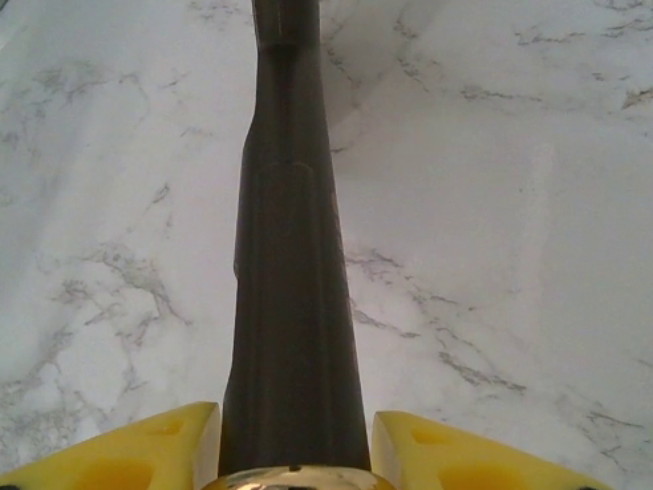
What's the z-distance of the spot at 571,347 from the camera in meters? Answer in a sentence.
Its depth is about 0.170 m.
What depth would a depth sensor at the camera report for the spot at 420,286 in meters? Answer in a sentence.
The camera is 0.199 m from the spot at 420,286.
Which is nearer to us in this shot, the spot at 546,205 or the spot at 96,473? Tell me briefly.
The spot at 96,473, by the look of it.
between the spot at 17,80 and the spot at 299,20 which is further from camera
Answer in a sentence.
That would be the spot at 17,80.
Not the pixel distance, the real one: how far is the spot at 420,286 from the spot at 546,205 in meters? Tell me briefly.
Roughly 0.052 m in a straight line.
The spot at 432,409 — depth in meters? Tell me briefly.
About 0.185 m from the camera.
